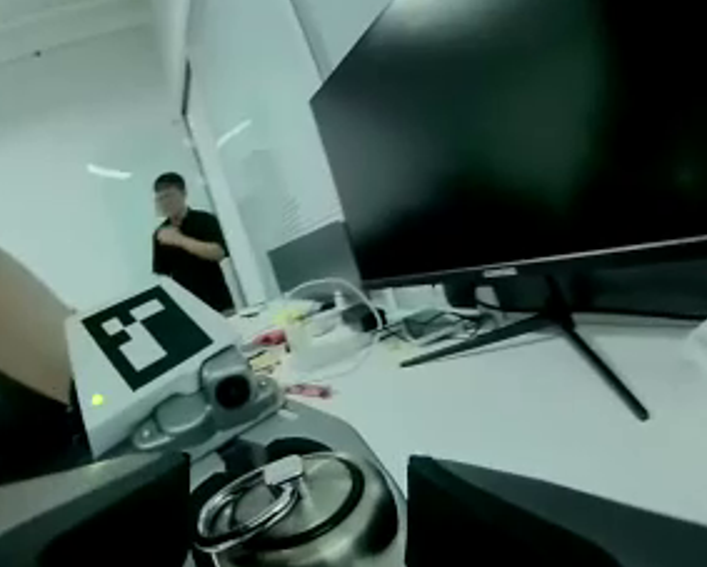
Input: Looking at this photo, what's the depth of the spot at <248, 340>, in meters?
Output: 1.009 metres
Input: How far back from the lens is the spot at <153, 335>, in meters?
Output: 0.169 metres
Input: Is the spot at <291, 163> more distant from the camera than 0.5 metres? Yes or no?
Output: yes
Input: Looking at this photo, what's the depth of the spot at <400, 383>, in meters?
Output: 0.479 metres
Input: Estimate, in the real 3D scene, the distance from the spot at <400, 383> to the spot at <248, 340>. Report lengths in meters.
Output: 0.636 metres
Input: Hey, which is nearer the camera, the spot at <178, 88> or the spot at <128, 430>?
Output: the spot at <128, 430>
Input: Depth of the spot at <238, 33> from the viewer, in meters?
Output: 1.197 metres
Input: How far is the spot at <178, 88> from the spot at <128, 430>, in meters?
Output: 2.861 metres
